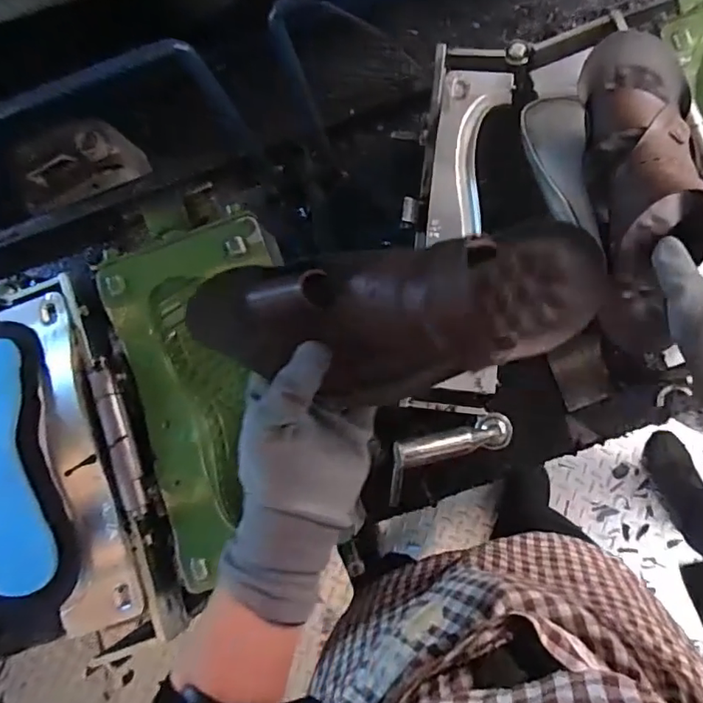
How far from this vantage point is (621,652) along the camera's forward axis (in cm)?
35.5

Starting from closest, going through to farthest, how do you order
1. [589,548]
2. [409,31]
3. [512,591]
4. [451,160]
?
[512,591] → [451,160] → [589,548] → [409,31]

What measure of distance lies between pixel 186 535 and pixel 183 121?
1318 mm

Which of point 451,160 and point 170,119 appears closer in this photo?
point 451,160

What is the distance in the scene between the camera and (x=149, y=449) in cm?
56.0

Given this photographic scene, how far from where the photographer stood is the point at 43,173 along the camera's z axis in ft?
3.902

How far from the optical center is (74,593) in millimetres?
549

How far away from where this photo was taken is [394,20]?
1305 mm

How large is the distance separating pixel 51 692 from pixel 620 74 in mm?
1787

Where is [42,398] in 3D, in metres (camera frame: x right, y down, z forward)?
(-0.283, 0.042, 0.556)

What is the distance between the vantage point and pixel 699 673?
1.390 feet

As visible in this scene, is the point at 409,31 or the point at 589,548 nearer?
the point at 589,548

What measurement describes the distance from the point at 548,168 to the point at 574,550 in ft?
1.361

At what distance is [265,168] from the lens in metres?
0.627

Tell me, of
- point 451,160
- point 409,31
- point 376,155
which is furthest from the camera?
point 409,31

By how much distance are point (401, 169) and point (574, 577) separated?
53.8cm

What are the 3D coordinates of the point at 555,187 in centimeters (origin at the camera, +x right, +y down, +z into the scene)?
(19.4, -15.5, 49.1)

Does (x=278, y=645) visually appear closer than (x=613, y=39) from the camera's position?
Yes

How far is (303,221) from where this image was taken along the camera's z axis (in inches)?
27.73

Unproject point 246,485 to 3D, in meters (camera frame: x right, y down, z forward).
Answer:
(-0.062, 0.082, 0.355)

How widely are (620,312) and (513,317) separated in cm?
15.5

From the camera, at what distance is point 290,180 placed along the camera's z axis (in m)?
0.704

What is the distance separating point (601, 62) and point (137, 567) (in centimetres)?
62.0
